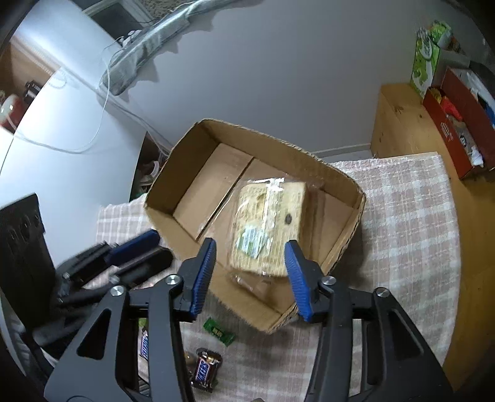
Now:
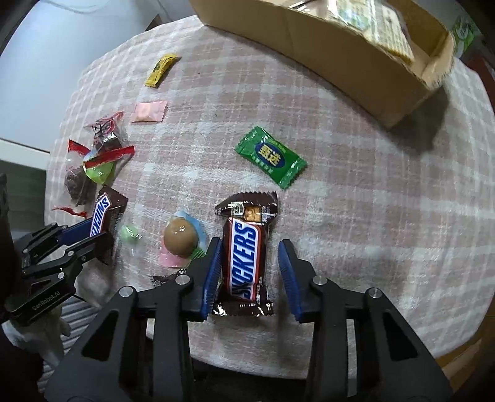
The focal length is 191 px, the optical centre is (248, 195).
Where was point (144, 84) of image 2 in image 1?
hidden
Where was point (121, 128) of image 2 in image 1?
hidden
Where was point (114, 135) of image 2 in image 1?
hidden
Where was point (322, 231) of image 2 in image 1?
[245, 363]
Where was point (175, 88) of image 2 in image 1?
hidden
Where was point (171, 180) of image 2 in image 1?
hidden
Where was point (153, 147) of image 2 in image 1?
hidden
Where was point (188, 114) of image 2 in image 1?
hidden
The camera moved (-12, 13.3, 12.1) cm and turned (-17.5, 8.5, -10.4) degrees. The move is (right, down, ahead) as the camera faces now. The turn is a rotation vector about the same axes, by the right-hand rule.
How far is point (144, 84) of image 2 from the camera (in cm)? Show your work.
Match in image 1: hidden, so can't triangulate
Depth by eye ≈ 17.3 cm
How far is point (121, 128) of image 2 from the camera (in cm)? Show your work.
Match in image 1: hidden, so can't triangulate
Depth by eye ≈ 17.4 cm
